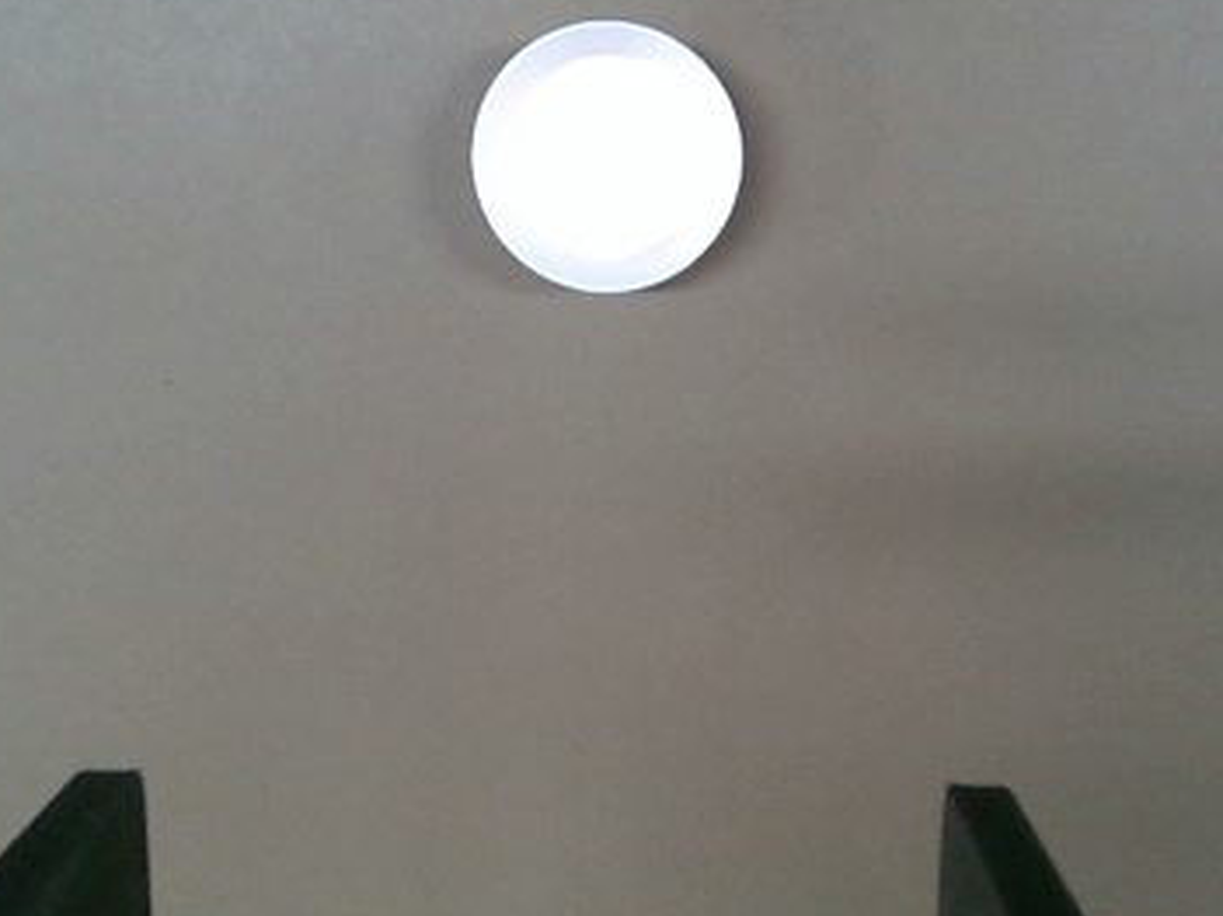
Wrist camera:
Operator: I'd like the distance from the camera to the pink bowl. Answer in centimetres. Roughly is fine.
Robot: 64 cm
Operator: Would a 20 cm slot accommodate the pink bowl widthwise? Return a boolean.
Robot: true
